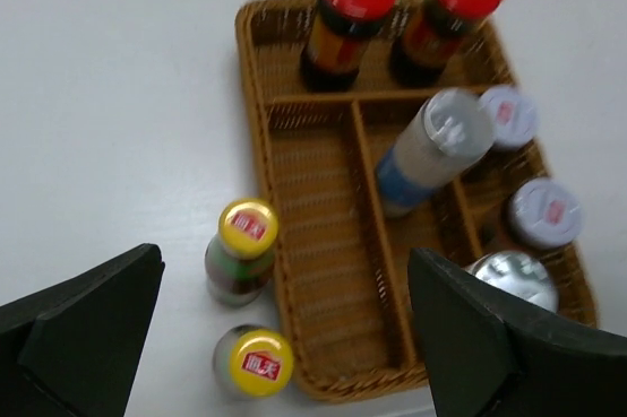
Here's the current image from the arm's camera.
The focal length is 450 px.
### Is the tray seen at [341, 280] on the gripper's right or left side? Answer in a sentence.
For alignment with the tray, the direction of travel is right.

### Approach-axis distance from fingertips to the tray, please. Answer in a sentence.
In the pointing direction, the distance still to close between the jaws and the tray is 0.137 m.

